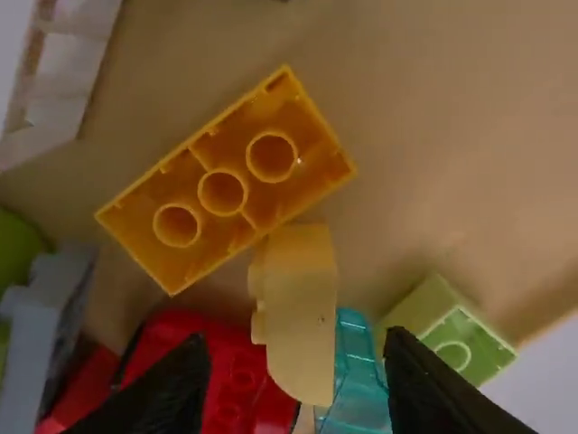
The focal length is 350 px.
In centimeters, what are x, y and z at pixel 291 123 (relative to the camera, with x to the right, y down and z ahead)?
(-0.1, -2.4, 8.9)

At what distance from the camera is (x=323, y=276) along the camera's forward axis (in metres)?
0.089

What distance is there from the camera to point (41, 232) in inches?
4.79

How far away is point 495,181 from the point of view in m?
0.113

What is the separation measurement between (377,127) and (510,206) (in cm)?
5.3

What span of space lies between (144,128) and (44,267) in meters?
0.049

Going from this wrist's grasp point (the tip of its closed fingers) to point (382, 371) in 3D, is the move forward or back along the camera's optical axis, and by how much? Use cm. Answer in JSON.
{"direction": "forward", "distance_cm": 2.3}

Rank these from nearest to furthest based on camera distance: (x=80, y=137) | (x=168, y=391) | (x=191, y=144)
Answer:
(x=168, y=391) → (x=191, y=144) → (x=80, y=137)

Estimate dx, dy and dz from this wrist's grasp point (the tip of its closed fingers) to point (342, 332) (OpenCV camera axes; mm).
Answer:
(16, 5, 29)

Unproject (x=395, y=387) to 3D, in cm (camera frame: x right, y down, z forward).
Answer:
(2.4, 4.1, 8.6)

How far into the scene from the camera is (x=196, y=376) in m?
0.082

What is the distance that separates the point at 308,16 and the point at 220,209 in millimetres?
58

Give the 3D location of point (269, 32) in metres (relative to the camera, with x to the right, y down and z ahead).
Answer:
(-0.008, -0.053, 0.098)

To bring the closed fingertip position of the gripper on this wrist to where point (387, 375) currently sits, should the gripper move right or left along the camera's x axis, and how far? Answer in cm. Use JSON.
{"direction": "right", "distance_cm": 2.4}

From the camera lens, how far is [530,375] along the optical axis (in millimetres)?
146

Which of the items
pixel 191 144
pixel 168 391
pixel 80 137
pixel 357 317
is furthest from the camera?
pixel 357 317

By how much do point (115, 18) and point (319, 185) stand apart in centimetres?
7.2

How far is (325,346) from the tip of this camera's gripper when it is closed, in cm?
0.7

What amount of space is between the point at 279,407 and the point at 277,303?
47 mm

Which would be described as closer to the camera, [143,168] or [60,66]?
[60,66]

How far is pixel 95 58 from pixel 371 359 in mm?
123

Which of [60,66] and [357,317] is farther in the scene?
[357,317]

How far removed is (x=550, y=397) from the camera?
15.0 centimetres

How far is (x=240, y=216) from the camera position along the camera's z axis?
0.326 ft

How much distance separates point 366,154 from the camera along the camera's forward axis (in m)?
0.110

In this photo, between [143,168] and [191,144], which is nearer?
[191,144]

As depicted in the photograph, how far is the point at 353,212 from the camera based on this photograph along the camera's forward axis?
0.117m
